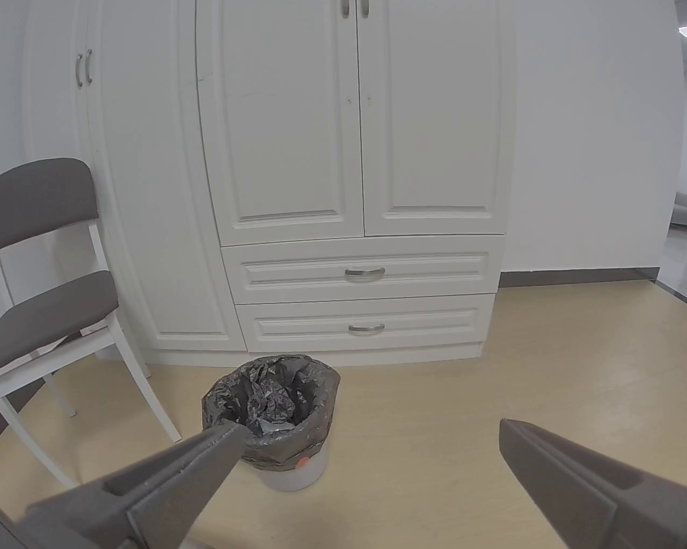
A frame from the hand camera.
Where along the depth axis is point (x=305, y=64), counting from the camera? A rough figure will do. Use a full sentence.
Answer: The camera is separated from point (x=305, y=64) by 22 in.
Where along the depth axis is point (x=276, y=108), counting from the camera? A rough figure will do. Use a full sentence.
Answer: The camera is separated from point (x=276, y=108) by 24 in.
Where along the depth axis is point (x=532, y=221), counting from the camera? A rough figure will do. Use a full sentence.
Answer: The camera is separated from point (x=532, y=221) by 46 in.
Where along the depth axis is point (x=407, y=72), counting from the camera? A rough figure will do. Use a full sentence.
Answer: The camera is separated from point (x=407, y=72) by 22 in.
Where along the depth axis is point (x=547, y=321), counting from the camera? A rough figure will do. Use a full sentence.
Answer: The camera is separated from point (x=547, y=321) by 41 in.
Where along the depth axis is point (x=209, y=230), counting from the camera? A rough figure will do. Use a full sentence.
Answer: The camera is separated from point (x=209, y=230) by 29 in.
